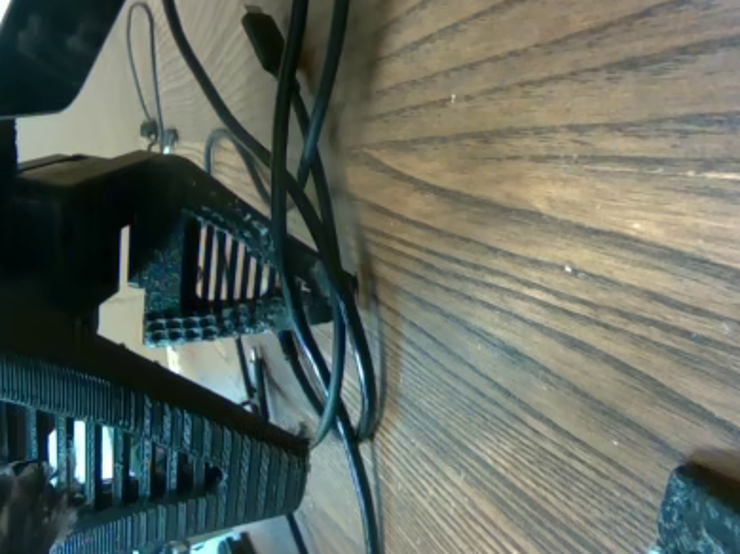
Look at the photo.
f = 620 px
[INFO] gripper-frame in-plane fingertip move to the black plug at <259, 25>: 4.2 cm to the left, 5.9 cm up.
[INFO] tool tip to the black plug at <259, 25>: 18.7 cm.
